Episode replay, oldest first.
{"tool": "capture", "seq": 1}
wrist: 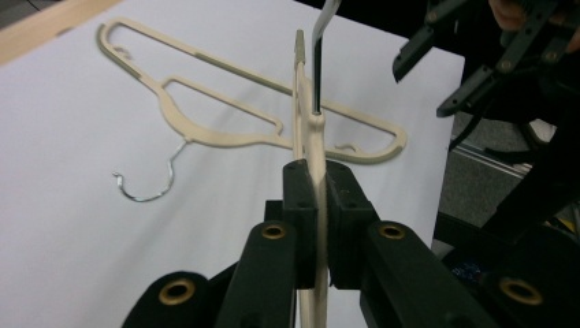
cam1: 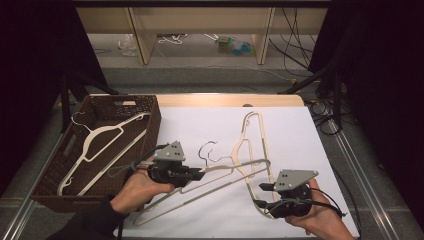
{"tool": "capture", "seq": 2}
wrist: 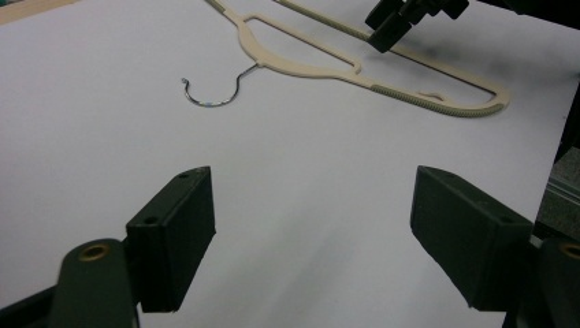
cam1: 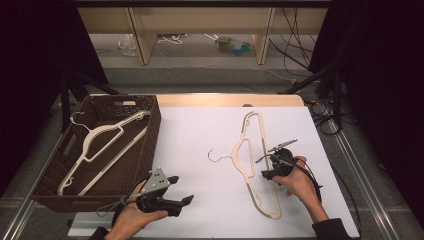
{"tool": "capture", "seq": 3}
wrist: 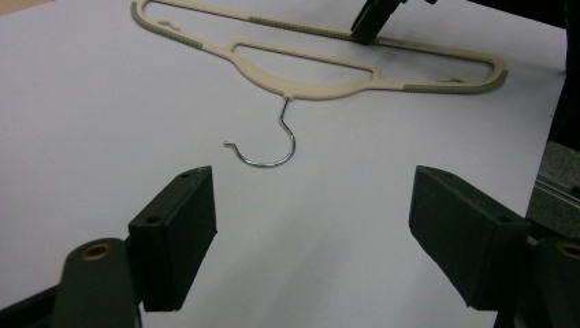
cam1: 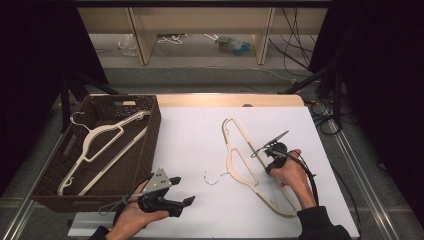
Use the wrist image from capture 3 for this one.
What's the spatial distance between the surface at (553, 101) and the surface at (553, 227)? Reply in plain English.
~0.868m

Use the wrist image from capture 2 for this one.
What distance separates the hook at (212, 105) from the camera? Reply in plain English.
Looks like 0.254m.

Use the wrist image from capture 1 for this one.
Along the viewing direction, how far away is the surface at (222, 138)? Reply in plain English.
It's 0.313m away.

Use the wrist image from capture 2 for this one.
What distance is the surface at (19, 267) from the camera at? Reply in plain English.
About 0.161m.

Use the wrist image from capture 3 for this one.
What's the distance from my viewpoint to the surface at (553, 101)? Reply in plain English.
Somewhere near 0.298m.

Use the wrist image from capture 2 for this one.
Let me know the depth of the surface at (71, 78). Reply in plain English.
Looks like 0.262m.

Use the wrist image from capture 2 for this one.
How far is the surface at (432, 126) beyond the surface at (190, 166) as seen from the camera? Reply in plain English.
My estimate is 0.046m.

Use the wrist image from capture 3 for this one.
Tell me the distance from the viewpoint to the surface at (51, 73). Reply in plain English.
It's 0.254m away.

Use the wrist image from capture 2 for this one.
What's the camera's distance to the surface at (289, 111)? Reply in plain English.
Estimated at 0.257m.

